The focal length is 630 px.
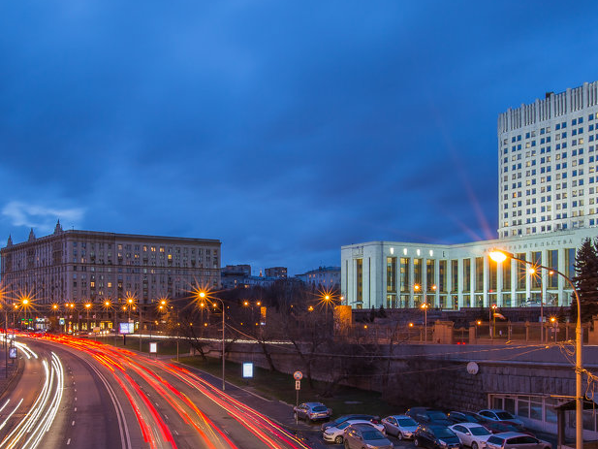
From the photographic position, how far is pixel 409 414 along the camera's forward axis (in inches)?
1434

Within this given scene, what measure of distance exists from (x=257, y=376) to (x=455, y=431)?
114 ft

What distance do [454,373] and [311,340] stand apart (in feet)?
49.0

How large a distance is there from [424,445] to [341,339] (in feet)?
70.8

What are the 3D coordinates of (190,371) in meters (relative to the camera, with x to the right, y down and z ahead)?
(-11.92, 16.23, 66.78)

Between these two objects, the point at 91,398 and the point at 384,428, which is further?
the point at 91,398

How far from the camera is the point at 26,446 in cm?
2958

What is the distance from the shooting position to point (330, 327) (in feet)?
180

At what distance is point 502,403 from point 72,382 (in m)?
38.0

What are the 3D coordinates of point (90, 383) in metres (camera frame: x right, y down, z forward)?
(-19.16, 14.66, 55.33)

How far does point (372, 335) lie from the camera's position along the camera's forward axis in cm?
5109

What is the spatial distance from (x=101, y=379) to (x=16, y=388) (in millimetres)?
7979

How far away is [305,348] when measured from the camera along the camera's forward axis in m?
58.5

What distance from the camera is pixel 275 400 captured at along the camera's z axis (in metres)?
48.7

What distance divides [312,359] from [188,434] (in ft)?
75.7

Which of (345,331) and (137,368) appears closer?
(345,331)

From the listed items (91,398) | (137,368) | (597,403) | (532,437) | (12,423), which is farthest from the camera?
(137,368)

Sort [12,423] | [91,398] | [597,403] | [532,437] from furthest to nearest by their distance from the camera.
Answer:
[91,398]
[12,423]
[532,437]
[597,403]

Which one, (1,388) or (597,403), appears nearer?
(597,403)

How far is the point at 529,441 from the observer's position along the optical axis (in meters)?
28.8

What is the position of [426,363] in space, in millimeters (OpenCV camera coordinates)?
(8845, 9767, 43703)

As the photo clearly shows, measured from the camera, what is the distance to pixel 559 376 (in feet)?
114

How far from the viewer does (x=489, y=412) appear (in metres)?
35.1
